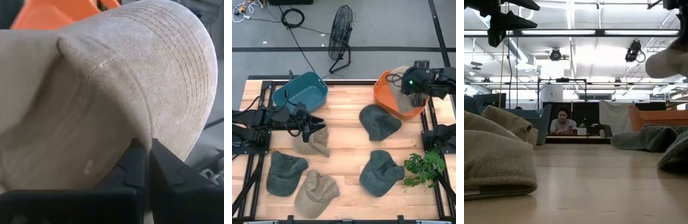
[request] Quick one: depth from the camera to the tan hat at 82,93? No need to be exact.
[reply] 11 cm.
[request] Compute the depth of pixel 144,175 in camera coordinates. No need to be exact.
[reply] 7 cm.
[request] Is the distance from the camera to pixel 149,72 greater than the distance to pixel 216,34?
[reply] No.
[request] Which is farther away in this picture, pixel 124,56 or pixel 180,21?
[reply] Pixel 180,21.
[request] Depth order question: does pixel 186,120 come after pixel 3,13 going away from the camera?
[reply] No.
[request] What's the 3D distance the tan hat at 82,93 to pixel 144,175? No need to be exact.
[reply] 6 cm.
